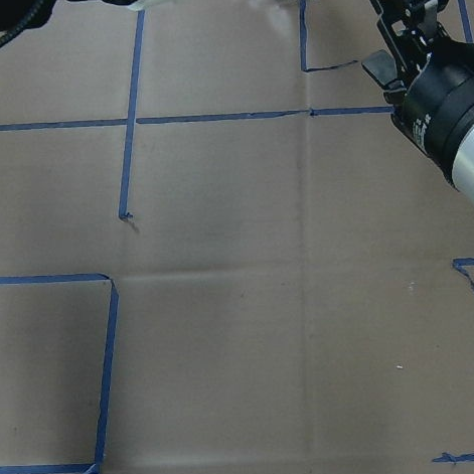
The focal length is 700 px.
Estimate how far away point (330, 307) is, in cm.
86.3
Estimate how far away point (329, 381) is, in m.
0.824
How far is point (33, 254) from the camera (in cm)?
91.2
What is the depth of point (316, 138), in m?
0.964
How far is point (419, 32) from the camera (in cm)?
44.9
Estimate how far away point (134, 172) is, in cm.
95.7
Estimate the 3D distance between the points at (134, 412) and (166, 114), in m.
0.426
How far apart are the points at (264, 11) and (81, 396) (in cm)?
62.5
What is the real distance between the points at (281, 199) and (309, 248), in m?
0.080
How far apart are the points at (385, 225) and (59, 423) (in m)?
0.466
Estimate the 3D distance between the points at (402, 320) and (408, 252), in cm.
9.3
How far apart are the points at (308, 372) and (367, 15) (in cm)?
55.7
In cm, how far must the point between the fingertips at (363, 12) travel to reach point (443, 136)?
16.5
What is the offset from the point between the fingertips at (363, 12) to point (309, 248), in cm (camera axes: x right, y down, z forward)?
-3.3, 16.5, 35.5
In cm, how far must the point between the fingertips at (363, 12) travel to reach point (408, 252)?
39.4
